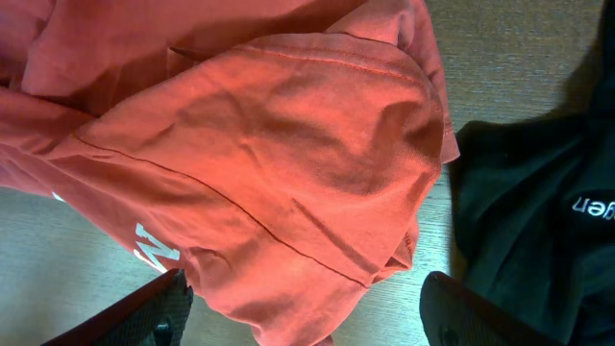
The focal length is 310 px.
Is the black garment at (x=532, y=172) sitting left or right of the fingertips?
Right.

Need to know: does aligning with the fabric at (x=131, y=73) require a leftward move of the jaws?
Yep.

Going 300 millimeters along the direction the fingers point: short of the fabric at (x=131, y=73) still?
Nope.

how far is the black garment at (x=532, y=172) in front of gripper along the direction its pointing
Roughly 0.097 meters.

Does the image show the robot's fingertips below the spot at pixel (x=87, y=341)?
Nope.

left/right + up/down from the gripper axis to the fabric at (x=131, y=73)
Left by 0.126 meters; up by 0.043 meters.

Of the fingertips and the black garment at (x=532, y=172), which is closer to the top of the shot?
The black garment at (x=532, y=172).

